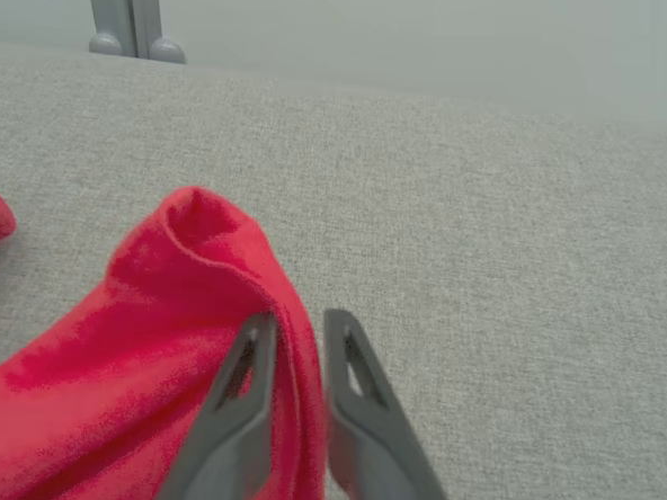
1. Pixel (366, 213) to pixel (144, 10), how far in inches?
approx 19.0 inches
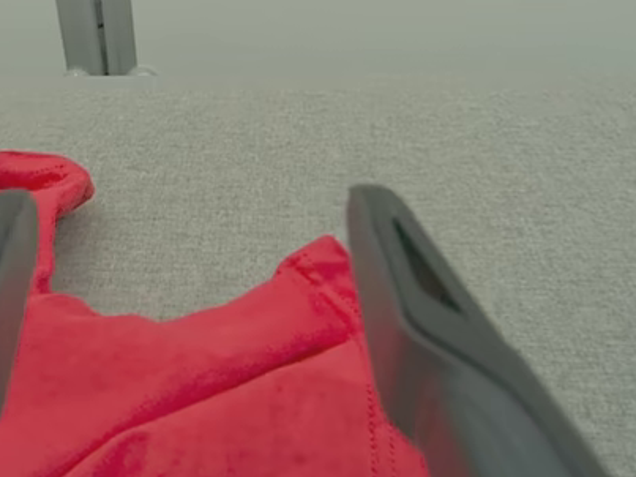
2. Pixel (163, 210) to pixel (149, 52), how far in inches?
approx 18.7 inches
